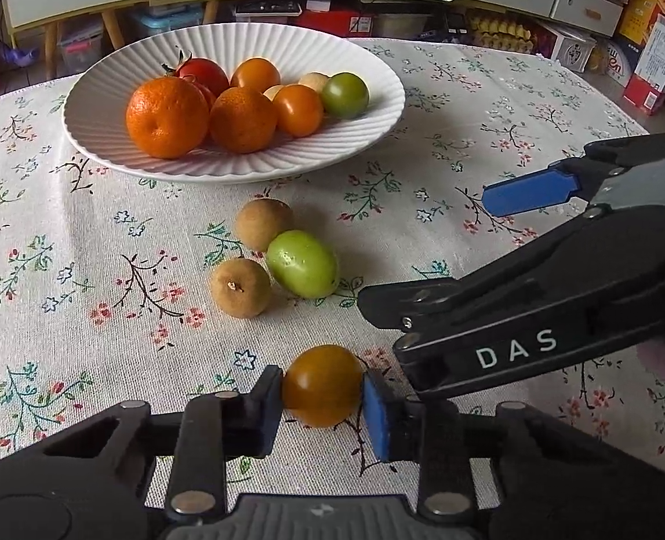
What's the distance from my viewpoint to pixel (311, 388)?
From the lens, pixel (311, 388) is about 13.7 centimetres away.

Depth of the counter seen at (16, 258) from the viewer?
The counter seen at (16, 258) lies at roughly 18.0 centimetres from the camera.

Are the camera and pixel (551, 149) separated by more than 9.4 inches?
yes

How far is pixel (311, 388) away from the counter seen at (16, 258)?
The real-world distance between pixel (311, 388) and the counter seen at (16, 258) is approximately 16.8 centimetres.

